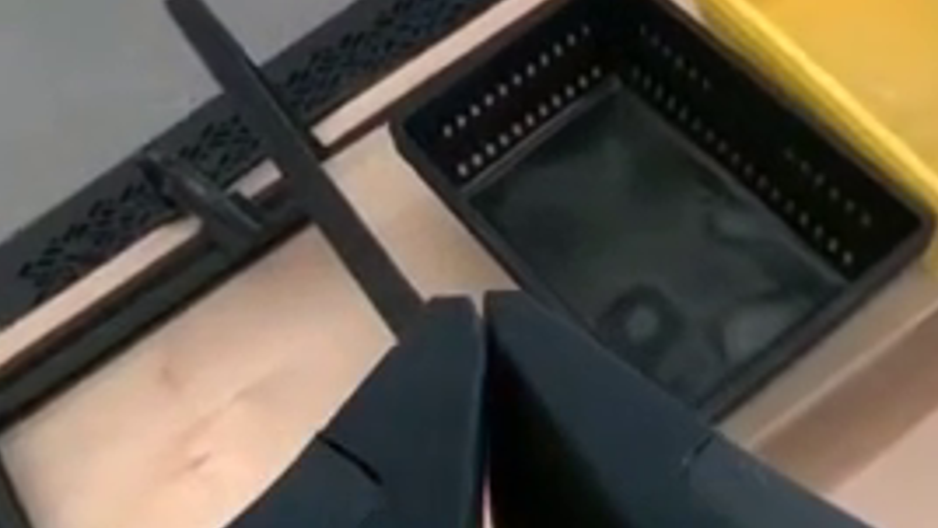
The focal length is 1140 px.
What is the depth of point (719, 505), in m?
0.065
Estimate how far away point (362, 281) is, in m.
0.485
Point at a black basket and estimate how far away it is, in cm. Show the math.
Position in the image: (656, 190)
Opposite edges: (479, 50), (828, 331)
Size in the image = sqrt((828 - 479)**2 + (331 - 50)**2) = 448 px
True size ~ 16.5 cm
Depth = focal length * true size / size in the image = 1140 * 16.5 / 448 = 42.0 cm
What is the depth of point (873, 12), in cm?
46.3
